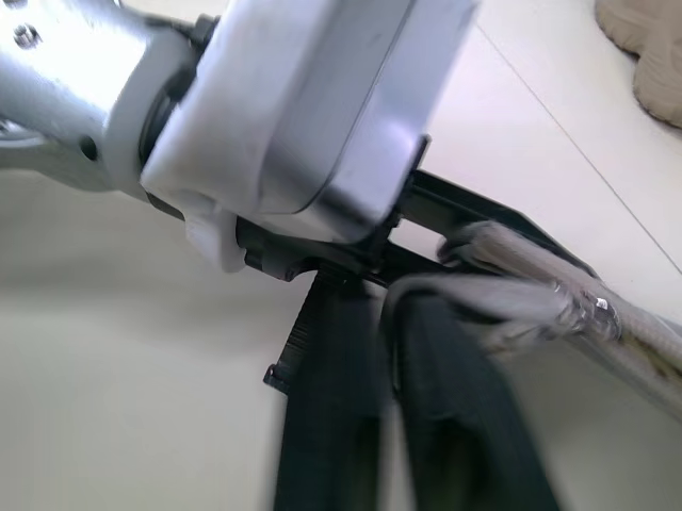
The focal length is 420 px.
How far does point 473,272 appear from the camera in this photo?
10.6 centimetres

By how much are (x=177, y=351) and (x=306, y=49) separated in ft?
0.401

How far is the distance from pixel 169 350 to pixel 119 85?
94 millimetres

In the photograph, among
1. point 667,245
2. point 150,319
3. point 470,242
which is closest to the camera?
point 470,242

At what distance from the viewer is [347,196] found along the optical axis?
3.01 inches

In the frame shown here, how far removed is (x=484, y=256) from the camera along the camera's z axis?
4.12 inches

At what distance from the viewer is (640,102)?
14.44 inches

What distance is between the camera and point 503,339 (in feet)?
0.296

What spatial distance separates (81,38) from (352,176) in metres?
0.075

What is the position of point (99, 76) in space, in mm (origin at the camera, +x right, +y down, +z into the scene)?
(-54, -41, 95)

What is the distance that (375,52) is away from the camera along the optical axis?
7.3cm

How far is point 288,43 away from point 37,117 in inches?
2.91

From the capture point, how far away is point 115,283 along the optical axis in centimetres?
16.0

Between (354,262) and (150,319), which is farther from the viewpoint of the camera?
(150,319)

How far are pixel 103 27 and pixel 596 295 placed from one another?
0.427 feet

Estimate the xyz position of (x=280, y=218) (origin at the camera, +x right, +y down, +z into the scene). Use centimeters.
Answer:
(-1.0, -0.7, 8.0)

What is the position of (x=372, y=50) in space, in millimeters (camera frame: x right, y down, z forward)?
(6, -35, 72)

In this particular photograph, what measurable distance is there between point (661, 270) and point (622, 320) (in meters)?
0.207

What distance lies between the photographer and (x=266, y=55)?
0.064 meters

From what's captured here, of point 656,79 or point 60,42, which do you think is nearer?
point 60,42

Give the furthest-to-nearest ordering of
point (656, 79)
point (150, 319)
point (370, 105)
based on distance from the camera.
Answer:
point (656, 79), point (150, 319), point (370, 105)

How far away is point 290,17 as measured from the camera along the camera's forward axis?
0.207ft

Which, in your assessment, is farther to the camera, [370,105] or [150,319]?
[150,319]
